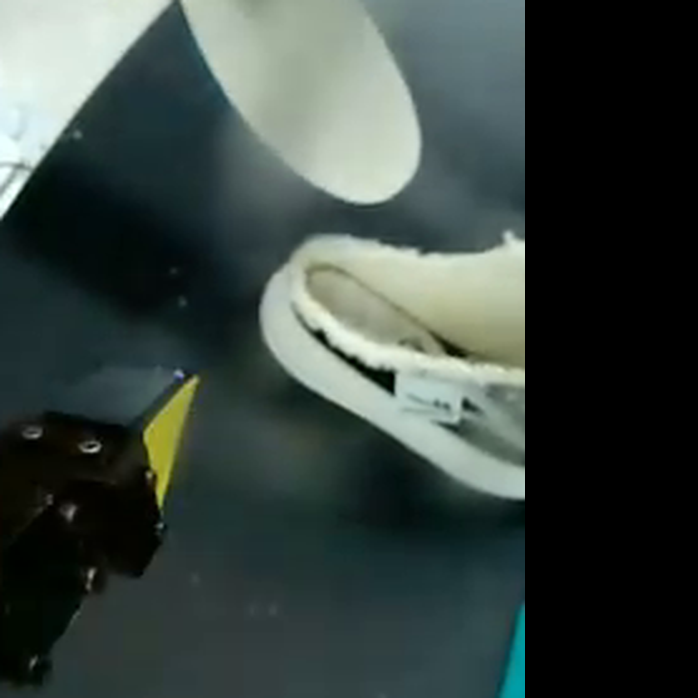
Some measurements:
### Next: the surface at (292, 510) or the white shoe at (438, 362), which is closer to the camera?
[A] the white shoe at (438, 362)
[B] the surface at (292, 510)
[A] the white shoe at (438, 362)

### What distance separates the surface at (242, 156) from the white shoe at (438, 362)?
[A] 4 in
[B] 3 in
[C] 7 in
[C] 7 in

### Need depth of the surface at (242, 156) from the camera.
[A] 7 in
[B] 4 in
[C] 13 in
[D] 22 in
[C] 13 in

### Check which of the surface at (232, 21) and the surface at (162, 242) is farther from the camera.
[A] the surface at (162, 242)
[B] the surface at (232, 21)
[A] the surface at (162, 242)

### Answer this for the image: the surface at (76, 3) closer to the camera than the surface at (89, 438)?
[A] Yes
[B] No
[B] No

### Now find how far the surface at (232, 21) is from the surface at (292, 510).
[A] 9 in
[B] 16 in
[A] 9 in

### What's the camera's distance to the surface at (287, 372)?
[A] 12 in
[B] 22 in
[A] 12 in

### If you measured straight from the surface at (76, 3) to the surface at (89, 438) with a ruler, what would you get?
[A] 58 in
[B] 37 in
[A] 58 in

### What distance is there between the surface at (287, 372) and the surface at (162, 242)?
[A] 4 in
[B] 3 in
[A] 4 in

